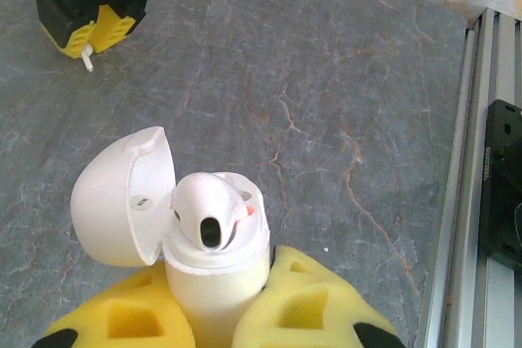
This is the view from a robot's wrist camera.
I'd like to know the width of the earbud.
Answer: 13mm.
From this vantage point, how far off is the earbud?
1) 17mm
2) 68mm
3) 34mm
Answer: 2)
